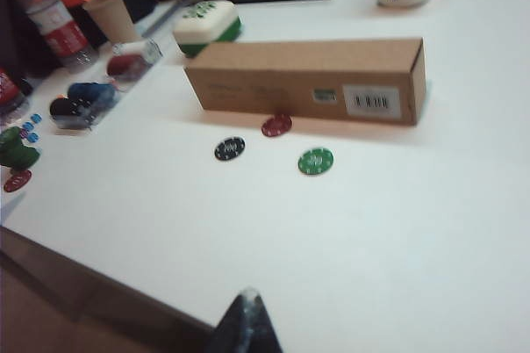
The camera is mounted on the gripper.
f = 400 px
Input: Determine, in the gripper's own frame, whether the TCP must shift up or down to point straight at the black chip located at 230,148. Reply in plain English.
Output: For pointing at the black chip located at 230,148, the required vertical shift in the gripper frame is down.
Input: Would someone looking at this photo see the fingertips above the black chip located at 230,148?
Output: No.
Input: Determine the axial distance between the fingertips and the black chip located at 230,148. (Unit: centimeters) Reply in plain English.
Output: Roughly 34.1cm ahead of the tips.
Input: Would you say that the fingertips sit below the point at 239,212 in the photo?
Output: Yes.
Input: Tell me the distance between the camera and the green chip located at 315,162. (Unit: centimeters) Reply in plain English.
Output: I'd say 42.4cm.
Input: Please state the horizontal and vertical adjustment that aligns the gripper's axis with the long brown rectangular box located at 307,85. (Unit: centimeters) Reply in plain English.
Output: It's 2.6cm to the right and 10.0cm down in the gripper's frame.
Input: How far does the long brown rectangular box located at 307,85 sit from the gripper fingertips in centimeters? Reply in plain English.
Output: 36.9cm in a straight line.
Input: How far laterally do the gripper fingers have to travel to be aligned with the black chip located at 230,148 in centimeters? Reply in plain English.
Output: Around 6.5cm to the left.
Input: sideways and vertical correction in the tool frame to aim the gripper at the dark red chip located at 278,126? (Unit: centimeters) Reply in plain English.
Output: To line the gripper up with the dark red chip located at 278,126 in its own frame, it should move 0.8cm to the left and 15.7cm down.
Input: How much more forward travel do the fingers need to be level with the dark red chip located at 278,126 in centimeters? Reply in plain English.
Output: About 36.2cm, forward only.
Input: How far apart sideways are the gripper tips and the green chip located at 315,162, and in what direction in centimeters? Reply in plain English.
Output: Something like 3.4cm to the right.
